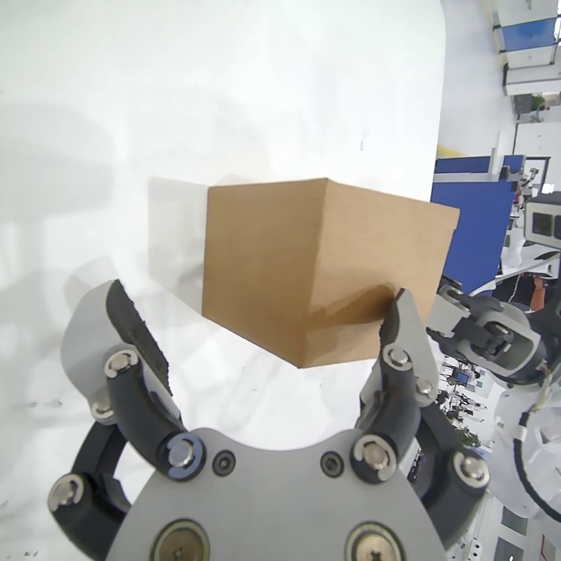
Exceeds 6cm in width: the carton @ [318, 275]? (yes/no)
yes

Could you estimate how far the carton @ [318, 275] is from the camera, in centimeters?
10.3cm

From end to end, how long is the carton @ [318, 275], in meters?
0.136m

